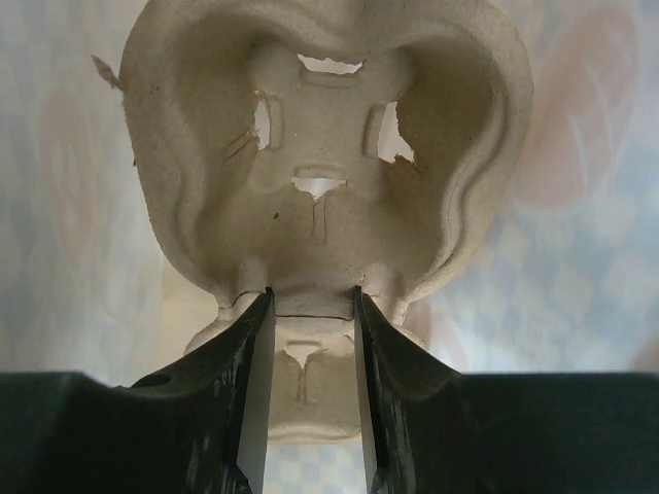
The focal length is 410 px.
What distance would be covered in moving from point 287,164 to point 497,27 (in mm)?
78

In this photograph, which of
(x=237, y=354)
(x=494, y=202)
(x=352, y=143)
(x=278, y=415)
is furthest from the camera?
(x=278, y=415)

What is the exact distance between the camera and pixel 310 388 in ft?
0.541

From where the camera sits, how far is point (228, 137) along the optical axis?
12.6 centimetres

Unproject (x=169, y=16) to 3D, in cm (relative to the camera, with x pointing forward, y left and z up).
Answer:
(8.9, 3.6, 5.2)

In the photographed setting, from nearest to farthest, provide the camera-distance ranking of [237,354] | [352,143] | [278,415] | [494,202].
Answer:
[237,354] → [494,202] → [352,143] → [278,415]

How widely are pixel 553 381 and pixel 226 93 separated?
0.115m

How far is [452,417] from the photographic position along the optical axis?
0.044 metres

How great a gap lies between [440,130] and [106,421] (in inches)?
4.30

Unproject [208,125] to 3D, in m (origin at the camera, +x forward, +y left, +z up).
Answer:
(0.116, 0.036, 0.036)

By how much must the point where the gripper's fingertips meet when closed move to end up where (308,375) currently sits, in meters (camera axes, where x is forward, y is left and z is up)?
(0.017, 0.004, -0.032)

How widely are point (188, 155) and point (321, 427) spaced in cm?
11.4

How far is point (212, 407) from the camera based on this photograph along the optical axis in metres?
0.072

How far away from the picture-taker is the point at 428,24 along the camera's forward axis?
3.56 inches

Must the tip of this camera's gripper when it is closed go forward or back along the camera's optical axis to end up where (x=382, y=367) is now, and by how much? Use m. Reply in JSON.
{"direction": "back", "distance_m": 0.067}

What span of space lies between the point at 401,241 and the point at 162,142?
0.084m

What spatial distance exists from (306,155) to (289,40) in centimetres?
4.6

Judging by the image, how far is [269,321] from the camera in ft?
0.436

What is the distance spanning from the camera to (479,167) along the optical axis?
0.369 feet

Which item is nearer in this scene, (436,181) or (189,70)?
(189,70)

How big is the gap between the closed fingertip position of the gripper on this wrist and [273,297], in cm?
1.6

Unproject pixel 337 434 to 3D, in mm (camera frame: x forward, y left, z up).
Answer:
(162, -2, -75)

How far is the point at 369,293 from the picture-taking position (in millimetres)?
150

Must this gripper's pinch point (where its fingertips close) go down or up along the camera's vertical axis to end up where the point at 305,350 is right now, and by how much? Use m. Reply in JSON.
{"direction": "down", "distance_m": 0.021}

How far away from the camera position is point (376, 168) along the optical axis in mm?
147

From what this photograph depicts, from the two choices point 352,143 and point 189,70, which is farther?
point 352,143

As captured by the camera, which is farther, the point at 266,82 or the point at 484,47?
the point at 266,82
